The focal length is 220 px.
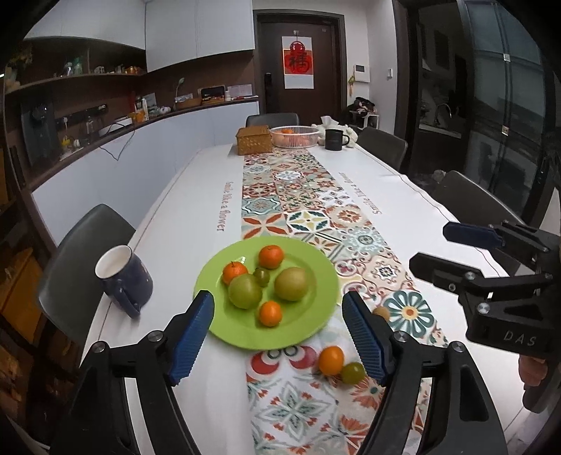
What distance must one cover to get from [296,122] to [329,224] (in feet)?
3.690

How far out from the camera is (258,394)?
20.4cm

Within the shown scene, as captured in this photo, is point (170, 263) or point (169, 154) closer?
point (170, 263)

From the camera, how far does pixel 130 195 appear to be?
1097 mm

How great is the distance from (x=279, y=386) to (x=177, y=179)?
2.607 feet

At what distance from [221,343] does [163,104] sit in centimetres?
239.0

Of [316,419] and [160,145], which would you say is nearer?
[316,419]

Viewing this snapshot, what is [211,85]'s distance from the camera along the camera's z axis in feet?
5.515

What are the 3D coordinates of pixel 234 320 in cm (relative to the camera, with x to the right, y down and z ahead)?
(-6.1, 11.4, 27.9)

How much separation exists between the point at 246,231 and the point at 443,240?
0.457 meters

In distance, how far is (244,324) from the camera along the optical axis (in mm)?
276

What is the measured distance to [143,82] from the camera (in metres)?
1.480

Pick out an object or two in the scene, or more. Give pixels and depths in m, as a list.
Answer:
- white fruit basket (295,136): 0.922 m
- black mug (335,139): 0.897 m
- dark blue mug (124,280): 0.263 m
- pear (291,284): 0.280 m
- wicker box (254,140): 0.886 m
- orange fruit (330,359): 0.210 m

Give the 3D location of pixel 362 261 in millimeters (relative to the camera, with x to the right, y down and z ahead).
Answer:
(152, 43, 367)

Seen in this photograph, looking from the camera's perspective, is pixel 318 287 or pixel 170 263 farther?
pixel 170 263

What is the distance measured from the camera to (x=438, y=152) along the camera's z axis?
1716 mm

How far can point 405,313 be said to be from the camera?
0.273 m

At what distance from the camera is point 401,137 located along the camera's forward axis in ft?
5.377
